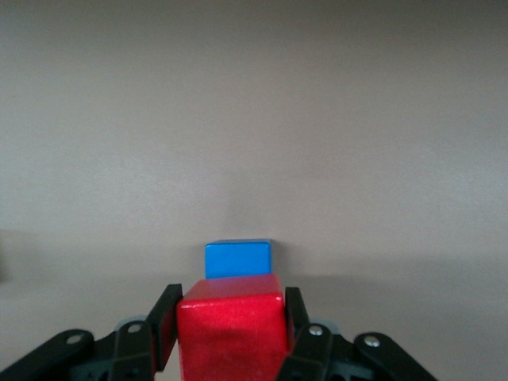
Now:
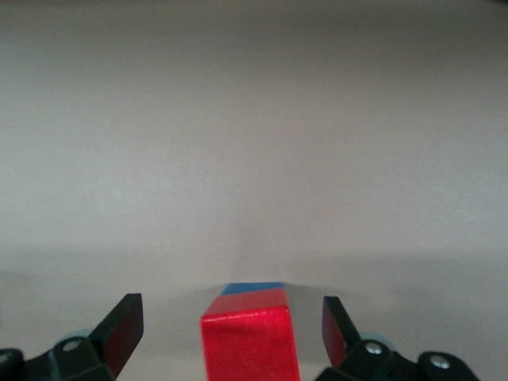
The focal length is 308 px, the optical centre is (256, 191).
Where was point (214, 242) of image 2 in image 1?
[205, 201]
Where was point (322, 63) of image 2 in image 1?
[308, 29]
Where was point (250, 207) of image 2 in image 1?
[239, 168]
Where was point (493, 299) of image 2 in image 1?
[471, 253]
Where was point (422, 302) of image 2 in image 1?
[403, 257]
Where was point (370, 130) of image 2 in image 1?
[354, 93]
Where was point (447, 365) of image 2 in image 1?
on the gripper
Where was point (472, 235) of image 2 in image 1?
[452, 192]
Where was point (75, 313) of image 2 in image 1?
[74, 270]
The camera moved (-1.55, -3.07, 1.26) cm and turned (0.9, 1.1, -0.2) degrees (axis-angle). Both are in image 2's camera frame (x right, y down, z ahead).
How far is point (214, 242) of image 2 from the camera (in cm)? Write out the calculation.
Match in image 1: (205, 201)
Lens distortion: small
Corrected for the turn = (205, 201) rotated by (-0.9, -1.1, 0.2) degrees = (199, 206)
Shift in y = 206 − 242 = -36 px
Pixels from centre = 206 − 191 = 15 px
Depth = (focal length × move down − pixels from centre × move ahead) ÷ shift = (308 × (-3.07) − 15 × 1.26) ÷ (-36) = (-945.56 − 18.9) ÷ (-36) = -964.46 ÷ (-36) = 26.8 cm
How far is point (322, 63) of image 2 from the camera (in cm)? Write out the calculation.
Match in image 1: (308, 29)
Lens distortion: small
Corrected for the turn = (308, 29) rotated by (-0.9, -1.1, 0.2) degrees = (302, 36)
Shift in y = 36 − 63 = -27 px
Pixels from centre = 36 − 191 = -155 px
Depth = (focal length × move down − pixels from centre × move ahead) ÷ shift = (308 × (-3.07) − (-155) × 1.26) ÷ (-27) = (-945.56 − (-195.3)) ÷ (-27) = -750.26 ÷ (-27) = 27.8 cm
